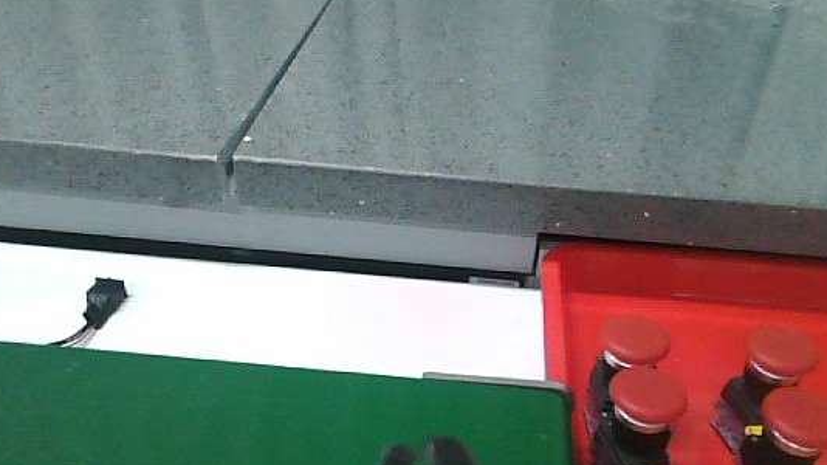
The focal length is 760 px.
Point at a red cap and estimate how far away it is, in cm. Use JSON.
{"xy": [806, 420], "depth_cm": 37.2}
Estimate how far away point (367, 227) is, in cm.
56.2
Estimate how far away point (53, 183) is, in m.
0.551
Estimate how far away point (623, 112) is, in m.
0.607
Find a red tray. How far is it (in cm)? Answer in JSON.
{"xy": [710, 296], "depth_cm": 56.0}
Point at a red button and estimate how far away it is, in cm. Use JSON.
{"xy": [634, 338], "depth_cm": 41.6}
